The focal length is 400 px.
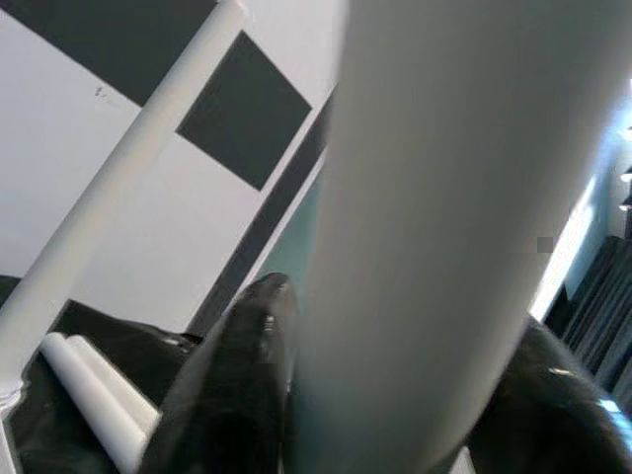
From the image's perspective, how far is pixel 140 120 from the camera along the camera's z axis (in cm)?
28.8

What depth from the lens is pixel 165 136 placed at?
297 mm

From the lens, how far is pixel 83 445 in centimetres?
31.9

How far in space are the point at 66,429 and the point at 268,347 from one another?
1.175ft

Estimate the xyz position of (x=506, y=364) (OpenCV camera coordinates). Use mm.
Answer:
(28, 19, 61)

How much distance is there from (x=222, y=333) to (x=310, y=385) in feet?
0.057

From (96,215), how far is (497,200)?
28.5 cm

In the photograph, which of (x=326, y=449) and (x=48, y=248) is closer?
(x=326, y=449)

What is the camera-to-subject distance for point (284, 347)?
0.228 ft

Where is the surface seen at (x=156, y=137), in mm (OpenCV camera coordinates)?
(-121, -76, 291)

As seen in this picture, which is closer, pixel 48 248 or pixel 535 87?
pixel 535 87

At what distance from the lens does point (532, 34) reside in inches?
1.86

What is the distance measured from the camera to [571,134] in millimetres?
51

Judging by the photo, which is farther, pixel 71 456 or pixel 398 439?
pixel 71 456

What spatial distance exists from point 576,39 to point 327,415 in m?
0.060

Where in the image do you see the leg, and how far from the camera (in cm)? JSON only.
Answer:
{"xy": [444, 197], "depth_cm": 5.6}

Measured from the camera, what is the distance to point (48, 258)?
0.874ft

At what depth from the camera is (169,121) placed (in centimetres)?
29.6
